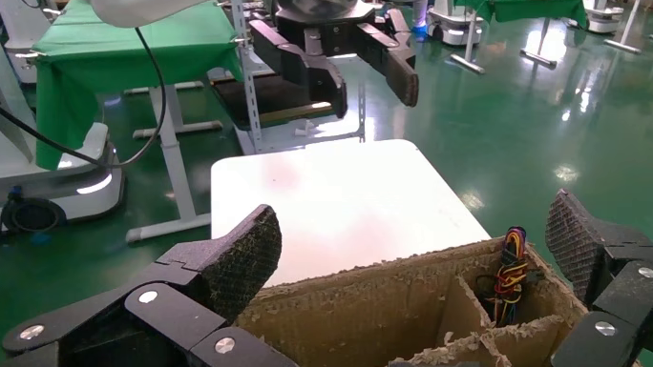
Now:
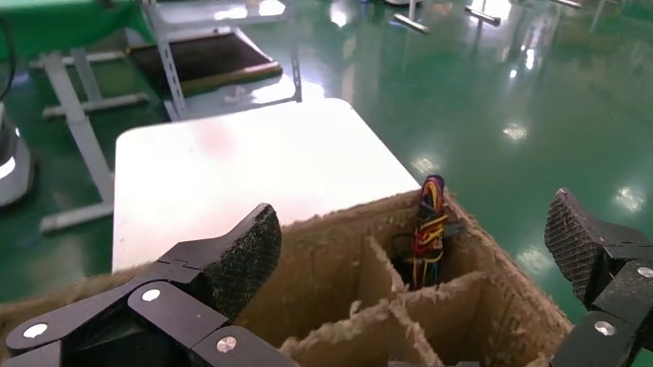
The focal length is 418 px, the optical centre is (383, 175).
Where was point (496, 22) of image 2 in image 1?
[552, 65]
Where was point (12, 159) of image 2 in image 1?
[109, 174]
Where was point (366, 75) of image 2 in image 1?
[421, 112]
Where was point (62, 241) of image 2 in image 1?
[143, 251]
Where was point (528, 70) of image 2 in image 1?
[582, 113]
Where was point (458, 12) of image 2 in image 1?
[513, 54]
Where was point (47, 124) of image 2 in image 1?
[136, 143]
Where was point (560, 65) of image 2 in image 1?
[617, 109]
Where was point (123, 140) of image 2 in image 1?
[216, 168]
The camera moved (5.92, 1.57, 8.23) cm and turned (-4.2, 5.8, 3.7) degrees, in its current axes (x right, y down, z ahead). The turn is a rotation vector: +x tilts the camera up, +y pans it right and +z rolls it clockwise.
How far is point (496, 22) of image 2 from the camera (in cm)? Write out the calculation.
Same point in image 1: (552, 65)
Lens distortion: small
Corrected for the turn = (552, 65) rotated by (4.2, -5.8, -3.7) degrees = (500, 27)
Disparity in y = 27 - 22 = 5 px, too small to triangulate
Depth by eye ≈ 414.0 cm
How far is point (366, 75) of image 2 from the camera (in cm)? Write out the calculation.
Same point in image 1: (421, 112)
Lens distortion: small
Corrected for the turn = (421, 112) rotated by (4.2, -5.8, -3.7) degrees = (374, 80)
Disparity in x = 374 - 366 = 8 px, too small to triangulate
Depth by eye ≈ 305.9 cm
